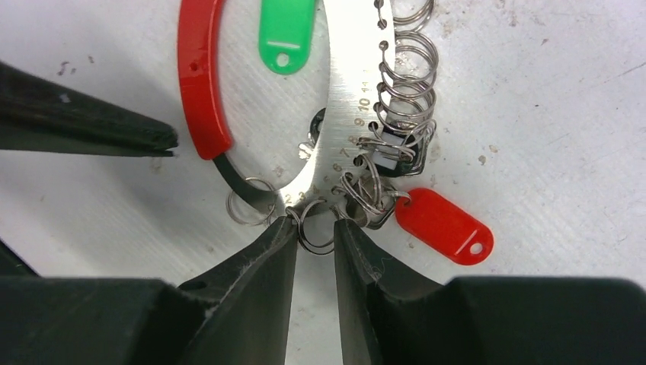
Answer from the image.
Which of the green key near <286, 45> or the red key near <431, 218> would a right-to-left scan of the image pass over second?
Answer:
the green key
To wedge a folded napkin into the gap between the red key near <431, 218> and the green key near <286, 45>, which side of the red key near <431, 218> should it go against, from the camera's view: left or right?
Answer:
left
